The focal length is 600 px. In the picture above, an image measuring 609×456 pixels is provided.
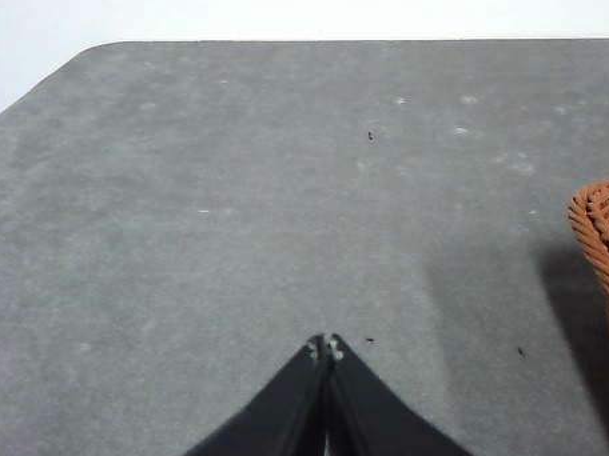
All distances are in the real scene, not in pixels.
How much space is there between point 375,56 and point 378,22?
74 mm

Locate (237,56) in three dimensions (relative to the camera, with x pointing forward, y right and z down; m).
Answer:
(0.701, -0.077, -0.197)

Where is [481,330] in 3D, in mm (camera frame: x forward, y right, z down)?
(305, 90, 52)

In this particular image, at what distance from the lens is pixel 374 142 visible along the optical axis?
49.8 cm

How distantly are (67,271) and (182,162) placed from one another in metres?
0.15

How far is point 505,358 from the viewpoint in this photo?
288 millimetres

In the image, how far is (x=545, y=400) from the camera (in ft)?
0.87

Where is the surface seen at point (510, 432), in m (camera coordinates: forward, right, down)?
(0.252, 0.086, 0.086)

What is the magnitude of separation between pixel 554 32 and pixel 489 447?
62.3 centimetres

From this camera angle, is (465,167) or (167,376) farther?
(465,167)

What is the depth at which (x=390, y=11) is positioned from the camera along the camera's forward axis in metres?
0.73

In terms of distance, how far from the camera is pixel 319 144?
0.50 m

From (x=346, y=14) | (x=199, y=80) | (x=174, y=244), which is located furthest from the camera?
(x=346, y=14)

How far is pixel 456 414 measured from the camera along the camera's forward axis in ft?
0.86

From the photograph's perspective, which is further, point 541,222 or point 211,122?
point 211,122

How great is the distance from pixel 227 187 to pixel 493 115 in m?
0.25

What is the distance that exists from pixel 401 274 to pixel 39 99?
17.10 inches

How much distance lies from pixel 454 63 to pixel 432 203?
306 millimetres

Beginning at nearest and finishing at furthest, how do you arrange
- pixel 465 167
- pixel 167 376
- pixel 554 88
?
pixel 167 376
pixel 465 167
pixel 554 88

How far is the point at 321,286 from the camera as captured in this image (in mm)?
340

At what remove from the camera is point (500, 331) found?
0.30 meters

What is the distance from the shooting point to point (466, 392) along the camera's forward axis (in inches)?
10.67
